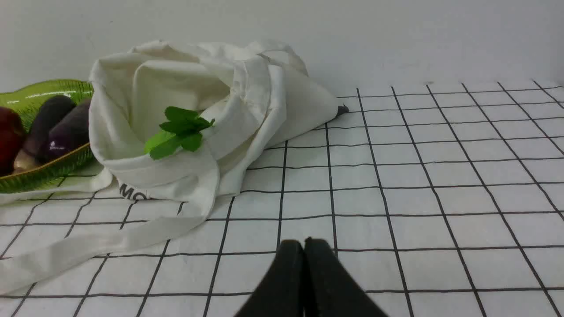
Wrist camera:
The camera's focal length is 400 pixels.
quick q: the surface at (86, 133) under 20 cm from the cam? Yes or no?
no
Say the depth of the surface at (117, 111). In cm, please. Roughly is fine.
42 cm from the camera.
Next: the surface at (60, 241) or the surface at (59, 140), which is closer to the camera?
The closer one is the surface at (60, 241).
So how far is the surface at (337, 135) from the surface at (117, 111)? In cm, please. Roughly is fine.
It comes to 24 cm.
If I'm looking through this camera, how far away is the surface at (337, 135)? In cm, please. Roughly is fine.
Roughly 47 cm from the viewpoint.
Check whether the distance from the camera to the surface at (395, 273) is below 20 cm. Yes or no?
no
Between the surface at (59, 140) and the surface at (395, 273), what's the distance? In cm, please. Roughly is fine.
I get 35 cm.
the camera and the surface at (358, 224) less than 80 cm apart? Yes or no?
yes
